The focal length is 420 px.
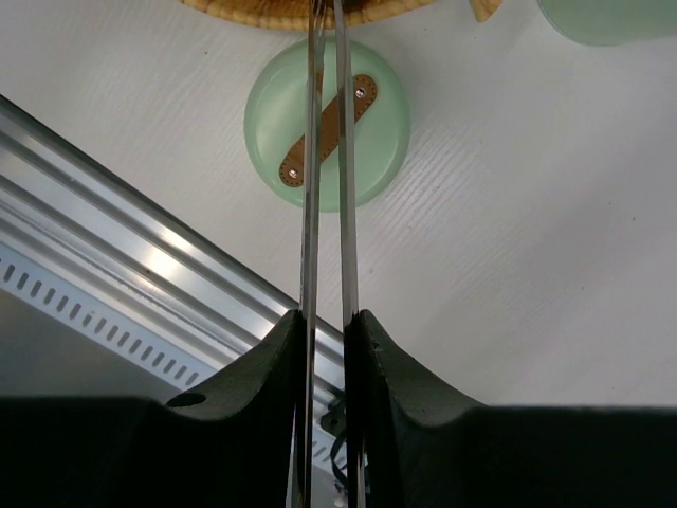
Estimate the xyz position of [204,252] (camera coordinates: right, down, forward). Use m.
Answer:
(-0.102, -0.004, 0.315)

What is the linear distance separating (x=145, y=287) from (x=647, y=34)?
360mm

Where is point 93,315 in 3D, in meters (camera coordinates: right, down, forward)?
(-0.201, 0.048, 0.338)

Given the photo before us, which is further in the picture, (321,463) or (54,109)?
(321,463)

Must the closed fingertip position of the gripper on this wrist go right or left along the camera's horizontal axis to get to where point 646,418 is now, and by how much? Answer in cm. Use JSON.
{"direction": "right", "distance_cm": 2.9}

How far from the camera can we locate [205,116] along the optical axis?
0.275 m

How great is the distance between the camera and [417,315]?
337 millimetres

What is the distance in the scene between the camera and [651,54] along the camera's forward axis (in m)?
0.257

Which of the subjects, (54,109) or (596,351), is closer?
(54,109)

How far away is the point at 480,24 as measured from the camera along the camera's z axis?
251 mm

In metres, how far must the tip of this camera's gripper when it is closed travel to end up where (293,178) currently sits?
0.138

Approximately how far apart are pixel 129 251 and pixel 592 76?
34.5cm

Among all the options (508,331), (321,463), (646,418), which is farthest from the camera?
(321,463)

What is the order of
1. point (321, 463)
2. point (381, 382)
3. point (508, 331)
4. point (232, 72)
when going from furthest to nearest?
point (321, 463)
point (508, 331)
point (232, 72)
point (381, 382)

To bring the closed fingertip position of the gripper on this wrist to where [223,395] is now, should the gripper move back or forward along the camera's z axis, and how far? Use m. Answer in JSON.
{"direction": "back", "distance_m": 0.075}

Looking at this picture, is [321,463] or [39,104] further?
[321,463]

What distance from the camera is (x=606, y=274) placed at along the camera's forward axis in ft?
1.052

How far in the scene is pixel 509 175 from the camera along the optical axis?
29.0cm

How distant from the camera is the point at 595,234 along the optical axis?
1.008ft

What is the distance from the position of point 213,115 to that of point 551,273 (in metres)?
0.275

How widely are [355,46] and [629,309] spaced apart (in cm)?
29.6

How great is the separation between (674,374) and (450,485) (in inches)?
17.00

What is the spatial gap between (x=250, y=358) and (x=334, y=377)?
0.280 metres

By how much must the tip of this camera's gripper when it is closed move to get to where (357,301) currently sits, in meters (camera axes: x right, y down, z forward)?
(0.018, 0.014, 0.178)

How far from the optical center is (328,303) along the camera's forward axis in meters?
0.333

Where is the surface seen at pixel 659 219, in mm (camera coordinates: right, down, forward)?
(237, -28, 302)

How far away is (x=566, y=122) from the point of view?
0.901 ft
